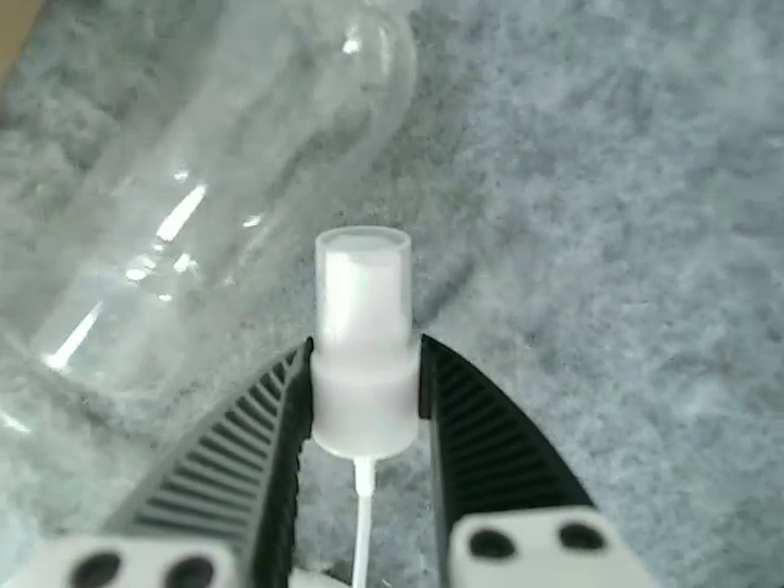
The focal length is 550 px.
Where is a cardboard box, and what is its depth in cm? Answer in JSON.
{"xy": [12, 23], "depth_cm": 11.8}
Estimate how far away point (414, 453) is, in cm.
17.6
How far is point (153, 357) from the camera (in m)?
0.17
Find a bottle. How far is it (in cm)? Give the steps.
Location: (218, 184)
Opposite edges: (132, 116), (308, 251)
Apparent span = √((308 - 132)² + (251 - 116)²) = 222 px
True span ≈ 5.7 cm
Depth = focal length × true span / apparent span = 550 × 5.7 / 222 = 14.1 cm
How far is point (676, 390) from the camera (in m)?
0.17
